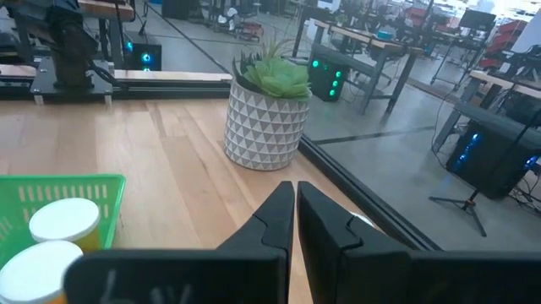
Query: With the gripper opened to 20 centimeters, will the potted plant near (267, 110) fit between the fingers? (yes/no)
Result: yes
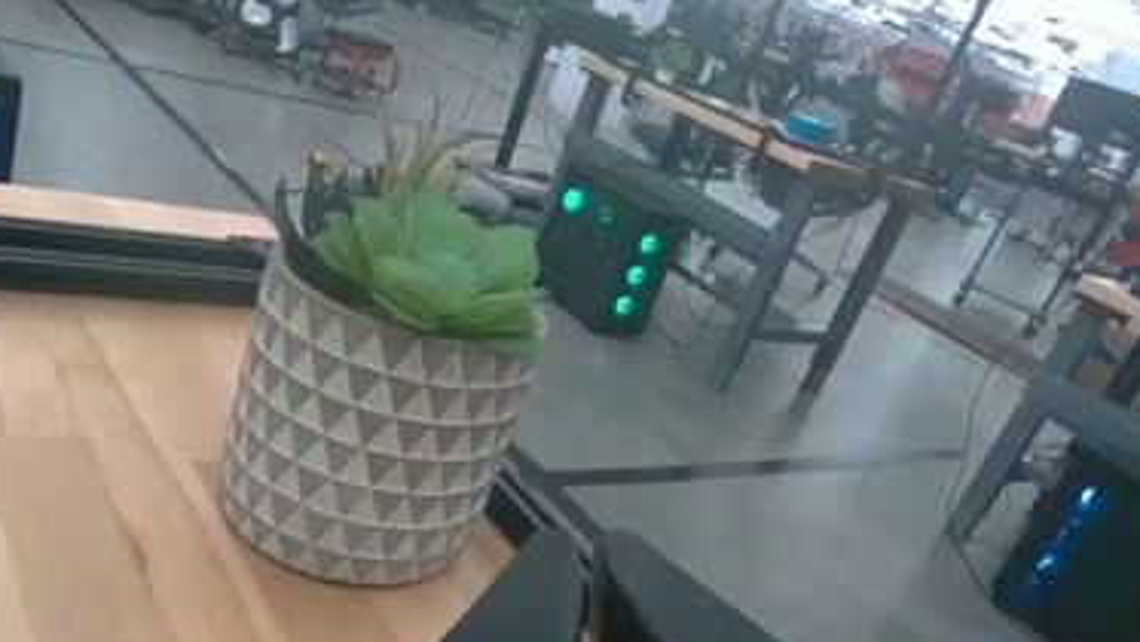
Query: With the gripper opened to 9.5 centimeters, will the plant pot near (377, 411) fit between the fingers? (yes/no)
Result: no
